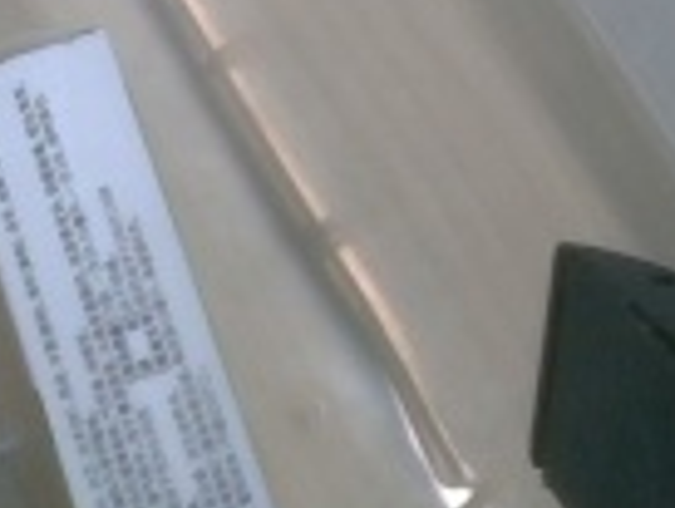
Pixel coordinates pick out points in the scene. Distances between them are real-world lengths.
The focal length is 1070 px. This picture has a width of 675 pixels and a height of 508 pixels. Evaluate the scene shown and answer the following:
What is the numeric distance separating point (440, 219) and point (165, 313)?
0.400ft

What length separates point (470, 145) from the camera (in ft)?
0.885

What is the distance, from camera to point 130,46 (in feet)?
0.857

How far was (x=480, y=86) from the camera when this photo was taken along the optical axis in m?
0.273

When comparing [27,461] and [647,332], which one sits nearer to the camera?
[647,332]

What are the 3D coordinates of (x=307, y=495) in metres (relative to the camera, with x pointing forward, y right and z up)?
(0.249, -0.007, -0.055)

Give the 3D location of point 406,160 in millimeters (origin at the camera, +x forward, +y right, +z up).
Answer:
(267, 16, 23)

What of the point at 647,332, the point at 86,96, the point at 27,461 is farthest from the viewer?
the point at 27,461

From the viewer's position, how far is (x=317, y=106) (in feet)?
0.872

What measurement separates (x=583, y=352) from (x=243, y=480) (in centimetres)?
6.7

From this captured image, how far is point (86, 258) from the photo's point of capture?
0.154 metres

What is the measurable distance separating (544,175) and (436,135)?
0.028 metres

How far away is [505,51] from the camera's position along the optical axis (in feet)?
0.904

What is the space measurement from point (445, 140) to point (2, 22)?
0.372 ft

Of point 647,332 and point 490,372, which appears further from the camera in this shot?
point 490,372

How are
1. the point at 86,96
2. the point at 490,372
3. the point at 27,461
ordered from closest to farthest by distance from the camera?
the point at 86,96
the point at 27,461
the point at 490,372

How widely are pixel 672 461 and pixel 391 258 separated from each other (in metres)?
0.176

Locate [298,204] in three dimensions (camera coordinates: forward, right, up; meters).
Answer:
(0.261, -0.010, 0.012)

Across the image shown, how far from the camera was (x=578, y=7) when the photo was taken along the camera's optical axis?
0.281 meters

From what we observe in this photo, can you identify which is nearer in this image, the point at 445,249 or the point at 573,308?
the point at 573,308

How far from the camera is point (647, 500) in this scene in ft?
0.294

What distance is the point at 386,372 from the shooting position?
257 millimetres

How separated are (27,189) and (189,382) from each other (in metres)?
0.037
